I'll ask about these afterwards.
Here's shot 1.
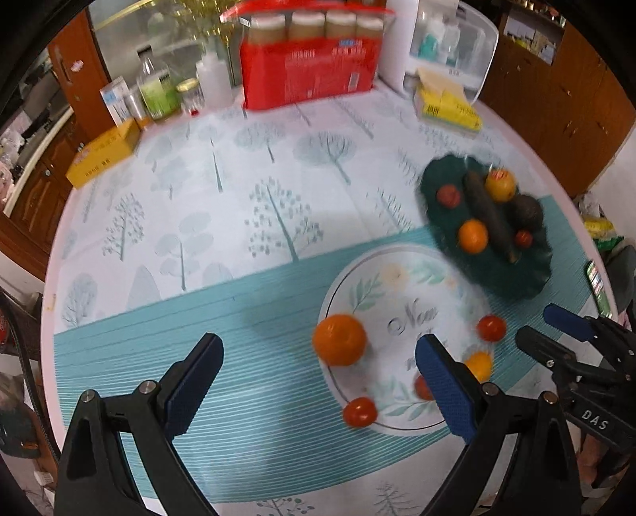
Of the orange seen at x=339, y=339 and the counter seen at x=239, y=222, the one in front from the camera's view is the orange.
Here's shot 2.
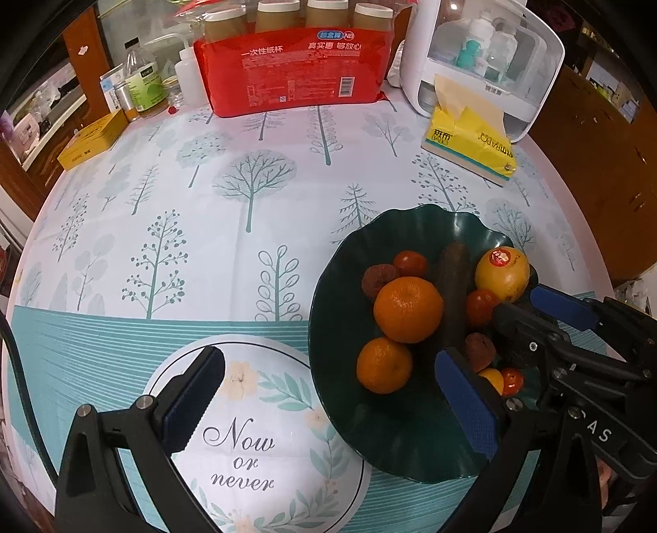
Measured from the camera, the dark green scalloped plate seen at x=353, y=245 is 7.9 inches away.
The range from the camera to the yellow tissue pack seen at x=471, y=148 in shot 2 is 10.2 inches.
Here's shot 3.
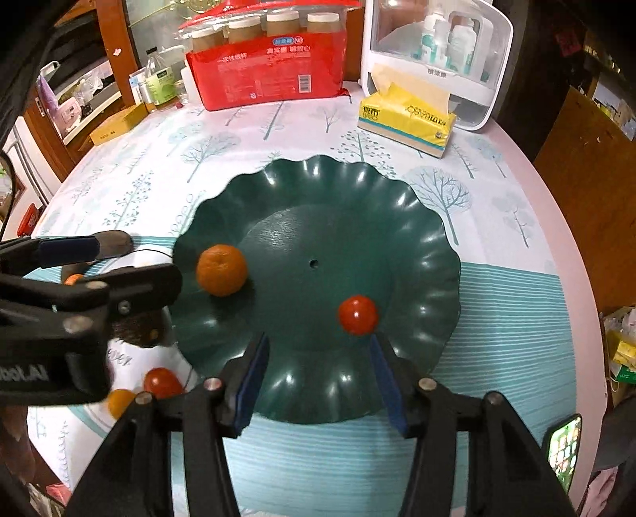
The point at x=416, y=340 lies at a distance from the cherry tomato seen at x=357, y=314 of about 1.8 inches.
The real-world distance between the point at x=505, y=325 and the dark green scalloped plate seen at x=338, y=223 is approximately 7.4 inches.
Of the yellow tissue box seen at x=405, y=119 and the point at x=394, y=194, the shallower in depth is the point at x=394, y=194.
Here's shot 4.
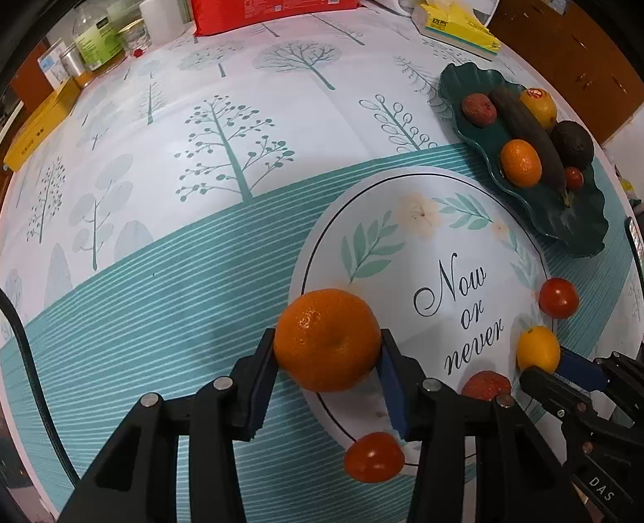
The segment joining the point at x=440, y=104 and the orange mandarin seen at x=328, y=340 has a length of 9.1 inches.
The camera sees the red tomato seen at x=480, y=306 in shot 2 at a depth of 6.7 inches.
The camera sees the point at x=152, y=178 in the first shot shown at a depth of 12.2 inches.
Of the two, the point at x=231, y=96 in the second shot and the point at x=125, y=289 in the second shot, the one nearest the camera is the point at x=125, y=289 in the second shot.
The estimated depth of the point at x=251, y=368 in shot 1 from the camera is 8.1 inches.
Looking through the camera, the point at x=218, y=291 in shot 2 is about 8.1 inches away.
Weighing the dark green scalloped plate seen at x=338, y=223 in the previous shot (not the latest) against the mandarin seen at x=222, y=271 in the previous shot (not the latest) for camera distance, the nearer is the mandarin.
